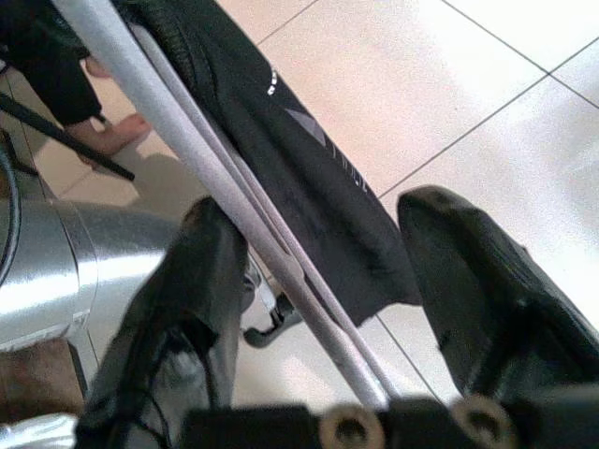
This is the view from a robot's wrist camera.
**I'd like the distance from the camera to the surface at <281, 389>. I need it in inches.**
27.3 inches

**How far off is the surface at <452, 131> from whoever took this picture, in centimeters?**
70.2 centimeters

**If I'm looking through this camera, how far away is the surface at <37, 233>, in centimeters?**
21.7 centimeters

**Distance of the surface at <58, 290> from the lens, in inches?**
8.7 inches

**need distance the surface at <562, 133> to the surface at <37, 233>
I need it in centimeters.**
73.9 centimeters

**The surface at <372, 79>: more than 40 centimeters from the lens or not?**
yep

